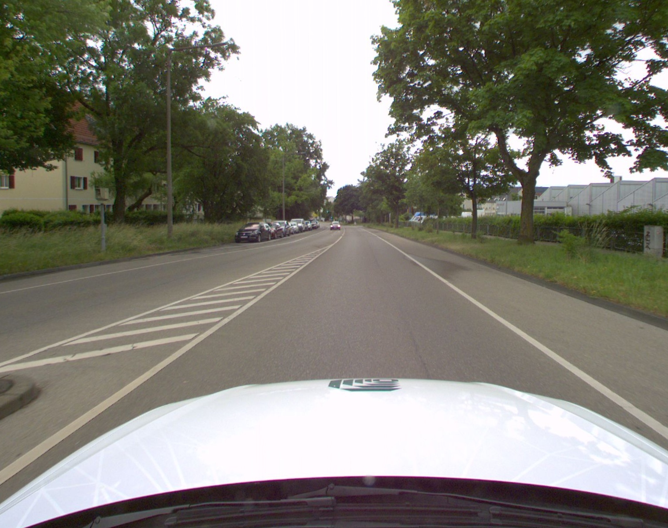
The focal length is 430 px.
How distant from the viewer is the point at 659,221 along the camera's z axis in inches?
606

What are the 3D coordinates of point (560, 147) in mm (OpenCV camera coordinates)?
(8521, -4309, 15195)

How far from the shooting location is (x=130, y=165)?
27873 millimetres

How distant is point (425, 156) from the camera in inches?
947

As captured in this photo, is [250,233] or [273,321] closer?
[273,321]

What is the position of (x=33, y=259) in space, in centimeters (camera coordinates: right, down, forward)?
(-965, -20, 1444)

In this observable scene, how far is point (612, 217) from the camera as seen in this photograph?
61.2ft

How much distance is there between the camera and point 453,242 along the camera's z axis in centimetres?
2289

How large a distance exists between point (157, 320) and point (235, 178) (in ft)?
124

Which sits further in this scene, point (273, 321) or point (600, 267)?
point (600, 267)

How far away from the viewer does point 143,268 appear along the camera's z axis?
15617 millimetres

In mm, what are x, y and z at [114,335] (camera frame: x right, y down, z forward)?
(-3030, 949, 6287)

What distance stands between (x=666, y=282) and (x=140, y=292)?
1101cm

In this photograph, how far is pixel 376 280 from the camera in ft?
35.8

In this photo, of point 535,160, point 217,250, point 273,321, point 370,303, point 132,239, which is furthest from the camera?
point 217,250

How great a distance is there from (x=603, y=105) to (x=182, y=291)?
1213 cm

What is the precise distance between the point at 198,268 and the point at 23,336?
8571mm

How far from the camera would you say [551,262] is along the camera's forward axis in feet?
38.1

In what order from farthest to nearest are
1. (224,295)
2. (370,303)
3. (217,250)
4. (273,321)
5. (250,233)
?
(250,233), (217,250), (224,295), (370,303), (273,321)

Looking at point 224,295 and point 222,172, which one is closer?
point 224,295

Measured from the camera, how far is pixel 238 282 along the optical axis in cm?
1118

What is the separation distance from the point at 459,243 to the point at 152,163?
72.6 feet

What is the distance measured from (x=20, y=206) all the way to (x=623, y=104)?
4993cm
